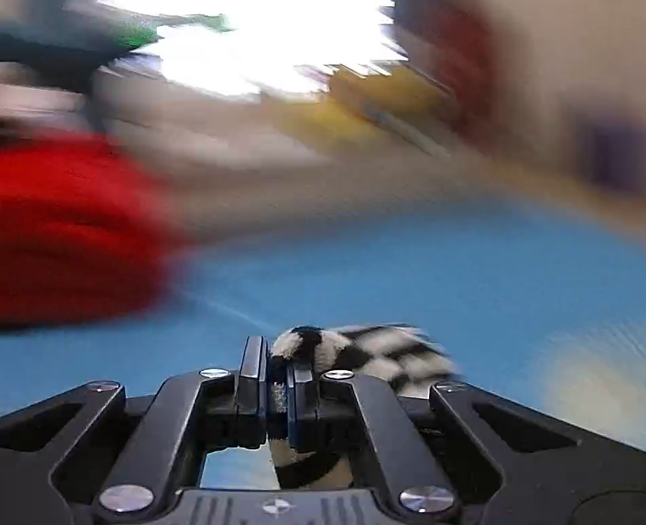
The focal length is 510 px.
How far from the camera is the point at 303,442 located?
0.096m

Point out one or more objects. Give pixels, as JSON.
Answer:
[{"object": "striped garment", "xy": [378, 351]}]

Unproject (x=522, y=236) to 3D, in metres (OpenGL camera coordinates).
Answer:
(0.384, 0.046, -0.928)

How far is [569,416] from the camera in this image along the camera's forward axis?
41.8 cm

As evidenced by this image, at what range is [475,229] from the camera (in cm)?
99.2

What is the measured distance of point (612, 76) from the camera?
3.753ft

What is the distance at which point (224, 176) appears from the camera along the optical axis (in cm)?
117.3

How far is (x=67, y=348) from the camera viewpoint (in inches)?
22.66

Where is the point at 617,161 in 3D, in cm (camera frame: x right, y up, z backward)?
(76.5, 24.4, -114.2)

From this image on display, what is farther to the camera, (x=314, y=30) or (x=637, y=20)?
(x=314, y=30)

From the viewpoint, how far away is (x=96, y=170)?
64.3 cm

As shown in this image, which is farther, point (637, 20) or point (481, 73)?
point (481, 73)

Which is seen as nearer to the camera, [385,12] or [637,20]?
[637,20]

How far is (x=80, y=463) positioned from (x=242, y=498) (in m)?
0.027

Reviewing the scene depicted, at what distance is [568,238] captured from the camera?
901mm

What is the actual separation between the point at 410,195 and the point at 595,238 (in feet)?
1.693

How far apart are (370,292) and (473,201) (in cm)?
59.0

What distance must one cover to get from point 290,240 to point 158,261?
34.7 cm
